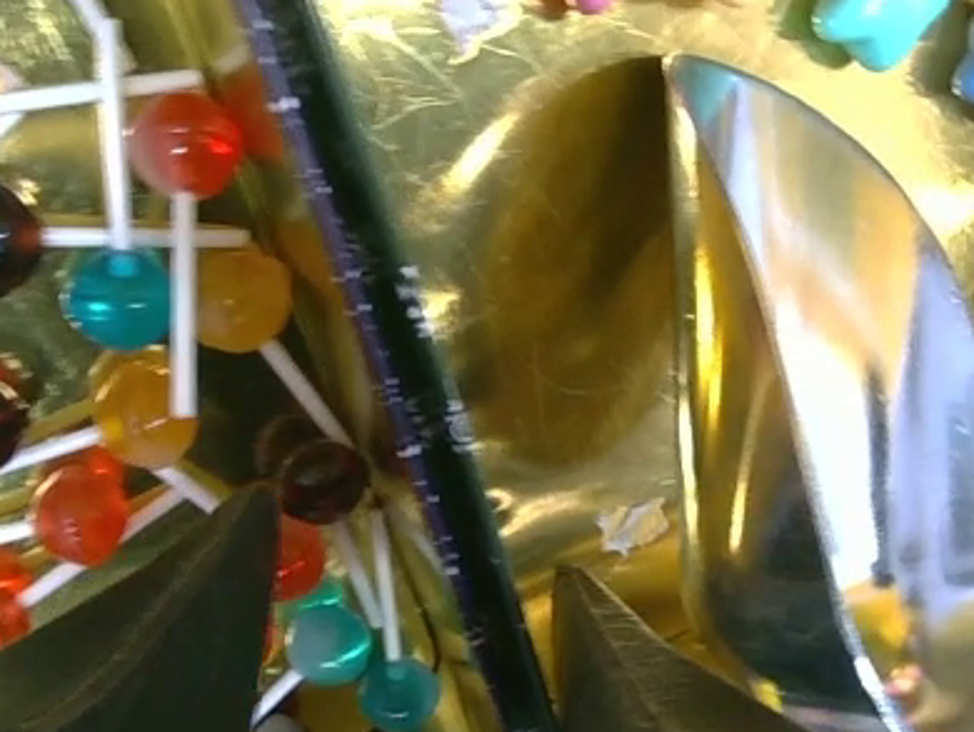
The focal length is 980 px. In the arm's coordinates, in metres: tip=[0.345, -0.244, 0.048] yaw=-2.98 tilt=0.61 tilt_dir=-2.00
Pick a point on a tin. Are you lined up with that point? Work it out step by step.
Tin: at (593, 258)
Where the gripper would land if it went straight down: (407, 590)
Gap right in the image ≈ 0.044 m
Gap up in the image ≈ 0.044 m
Image right, in the arm's axes = (cos(yaw), sin(yaw)) = (cos(-2.98), sin(-2.98)) = (-0.987, -0.161)
Image up, in the arm's axes = (-sin(yaw), cos(yaw)) = (0.161, -0.987)
Move = gap right * image right + gap up * image up = 0.044 * (-0.987, -0.161) + 0.044 * (0.161, -0.987) = (-0.036, -0.051) m
Goal = tip + move = (0.345, -0.244) + (-0.036, -0.051) = (0.309, -0.295) m
Distance to move = sqrt((-0.036)^2 + (-0.051)^2) = 0.062 m
Lined up (within 0.02 m)? 0.062 >= 0.02, so no
